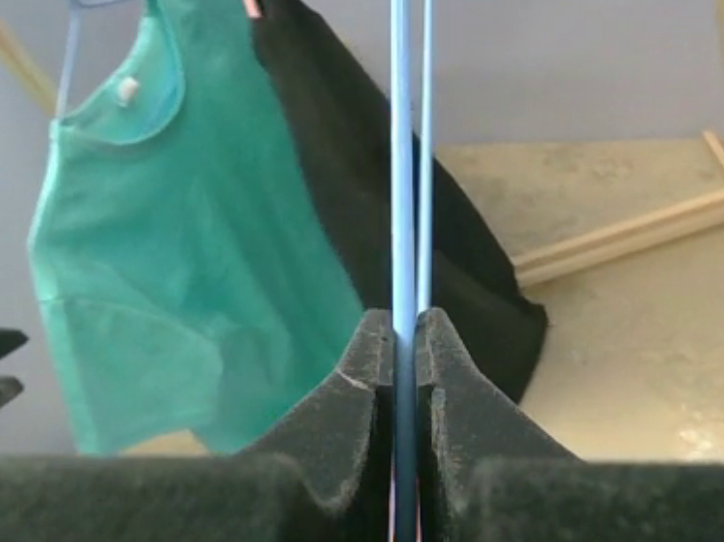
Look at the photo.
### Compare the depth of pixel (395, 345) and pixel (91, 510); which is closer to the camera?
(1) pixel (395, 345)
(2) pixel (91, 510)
(2) pixel (91, 510)

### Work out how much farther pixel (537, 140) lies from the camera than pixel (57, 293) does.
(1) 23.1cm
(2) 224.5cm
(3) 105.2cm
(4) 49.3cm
(4) 49.3cm

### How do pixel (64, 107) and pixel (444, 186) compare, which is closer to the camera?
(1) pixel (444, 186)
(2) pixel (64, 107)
(2) pixel (64, 107)

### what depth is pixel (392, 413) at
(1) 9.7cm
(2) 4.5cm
(1) 9.7cm

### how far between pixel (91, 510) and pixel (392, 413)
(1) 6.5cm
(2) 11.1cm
(1) 6.5cm

